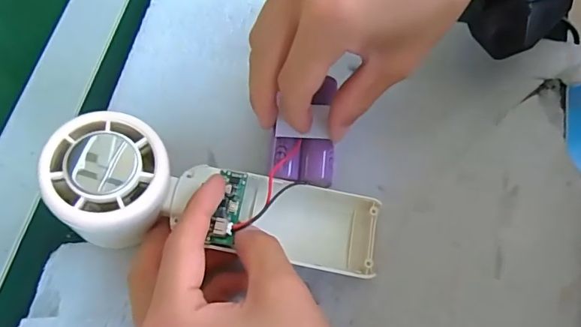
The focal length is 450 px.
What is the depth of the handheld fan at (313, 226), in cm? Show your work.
Opposite edges: (36, 172), (379, 214)
Physical span: about 17.4 cm
Apparent span = sqrt((379 - 36)^2 + (214 - 172)^2) = 346 px
Depth = focal length * physical span / apparent span = 450 * 17.4 / 346 = 22.6 cm
